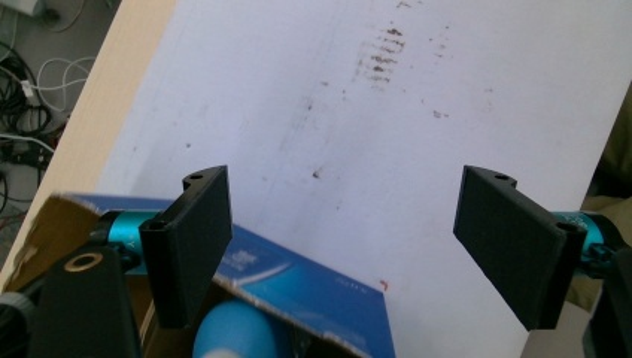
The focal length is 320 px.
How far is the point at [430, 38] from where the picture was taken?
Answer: About 35.1 cm.
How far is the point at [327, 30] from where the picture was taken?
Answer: About 36.7 cm.
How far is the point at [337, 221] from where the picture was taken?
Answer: About 34.7 cm.
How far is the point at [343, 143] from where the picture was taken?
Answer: About 35.3 cm.
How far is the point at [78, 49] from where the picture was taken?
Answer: About 120.1 cm.
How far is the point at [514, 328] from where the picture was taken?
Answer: About 31.6 cm.
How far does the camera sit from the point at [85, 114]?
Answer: About 41.8 cm.
